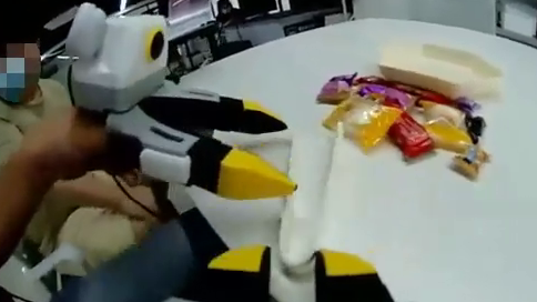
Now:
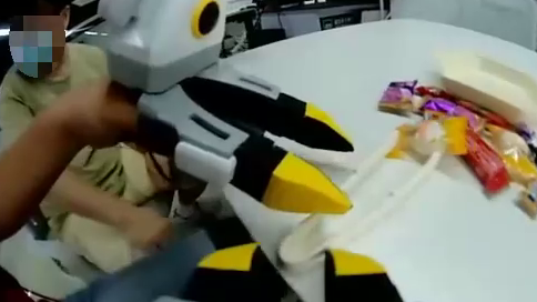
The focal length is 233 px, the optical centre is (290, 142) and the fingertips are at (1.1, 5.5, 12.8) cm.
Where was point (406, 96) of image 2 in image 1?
[342, 87]
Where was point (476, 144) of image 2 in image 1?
[405, 119]
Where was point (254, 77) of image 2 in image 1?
[198, 89]
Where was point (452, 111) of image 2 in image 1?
[382, 93]
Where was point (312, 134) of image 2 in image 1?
[252, 123]
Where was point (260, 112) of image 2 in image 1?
[207, 115]
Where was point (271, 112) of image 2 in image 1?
[216, 113]
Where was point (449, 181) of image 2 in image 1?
[386, 156]
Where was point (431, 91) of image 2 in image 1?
[368, 80]
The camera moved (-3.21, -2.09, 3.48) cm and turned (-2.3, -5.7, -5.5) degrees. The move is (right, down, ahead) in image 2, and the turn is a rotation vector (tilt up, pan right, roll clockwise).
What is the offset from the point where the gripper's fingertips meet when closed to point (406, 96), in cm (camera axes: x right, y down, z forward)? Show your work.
Match in image 1: (342, 87)
Lens distortion: too large to triangulate
Depth by eye ~ 23.7 cm
Right of the camera ~ 13.1 cm
Down from the camera ~ -5.2 cm
Offset = (right, down, depth) - fingertips = (13.1, -5.2, 23.7) - (1.1, 5.5, 12.8) = (12.0, -10.7, 10.9) cm
Between the fingers? no
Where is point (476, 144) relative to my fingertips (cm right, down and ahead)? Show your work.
Match in image 1: (405, 119)
Lens distortion: too large to triangulate
Depth by eye ~ 15.7 cm
Right of the camera ~ 16.3 cm
Down from the camera ~ 0.3 cm
Offset = (right, down, depth) - fingertips = (16.3, 0.3, 15.7) - (1.1, 5.5, 12.8) = (15.2, -5.2, 2.9) cm
Between the fingers? no
